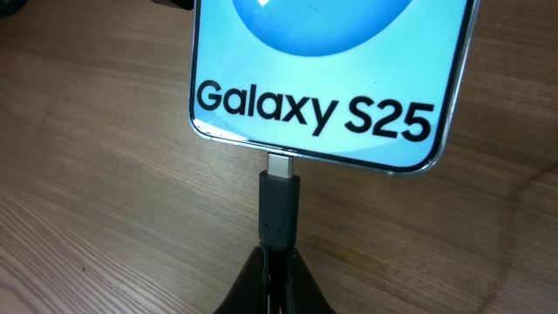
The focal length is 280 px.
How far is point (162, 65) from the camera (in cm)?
43.1
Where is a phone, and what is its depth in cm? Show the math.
Pixel: (326, 77)
Edge pixels: (191, 86), (458, 86)
Apparent size = 458 - 191 = 267 px
Real size ≈ 6.7 cm
Depth = focal length * real size / apparent size = 280 * 6.7 / 267 = 7.0 cm
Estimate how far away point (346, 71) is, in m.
0.067
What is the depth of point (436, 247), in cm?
28.0
